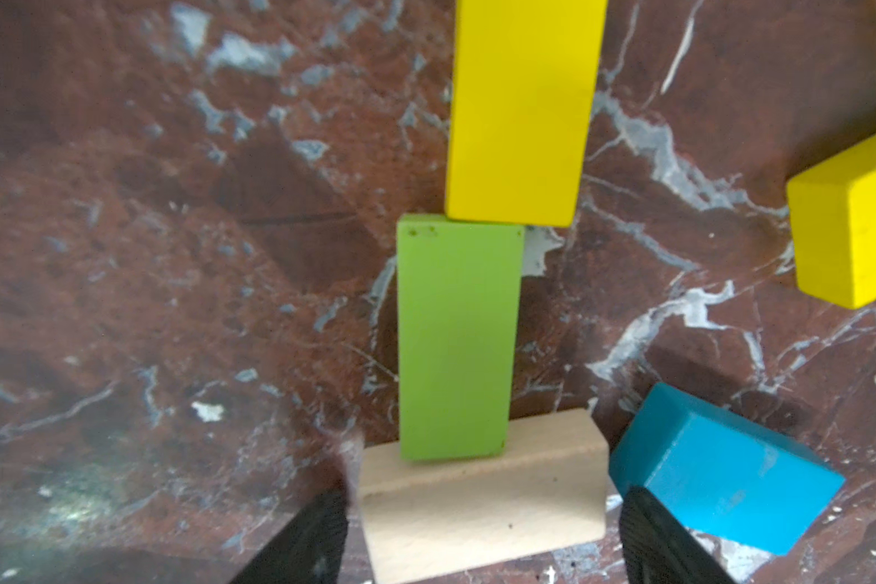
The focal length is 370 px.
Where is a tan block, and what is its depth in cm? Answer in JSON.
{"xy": [482, 501], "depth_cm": 8.9}
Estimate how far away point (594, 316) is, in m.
0.095
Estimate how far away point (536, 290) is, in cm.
9.0
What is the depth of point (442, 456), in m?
0.085
